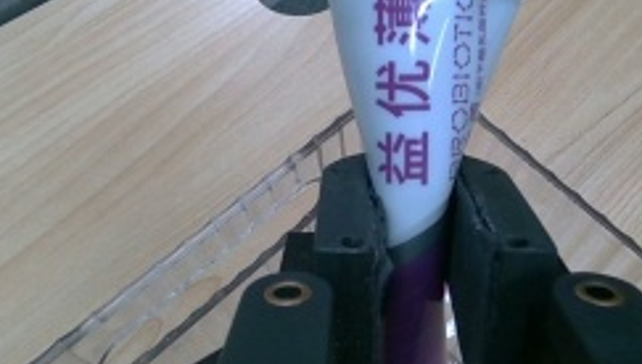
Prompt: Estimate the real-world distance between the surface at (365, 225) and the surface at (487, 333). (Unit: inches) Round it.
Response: 1 inch.

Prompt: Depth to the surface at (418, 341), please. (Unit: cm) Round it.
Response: 9 centimetres.

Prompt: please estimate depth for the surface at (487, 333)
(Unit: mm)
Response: 78 millimetres.

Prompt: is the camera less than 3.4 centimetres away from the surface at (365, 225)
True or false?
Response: False.

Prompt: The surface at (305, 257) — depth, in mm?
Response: 86 millimetres.

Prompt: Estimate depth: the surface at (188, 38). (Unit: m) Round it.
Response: 0.29 metres.

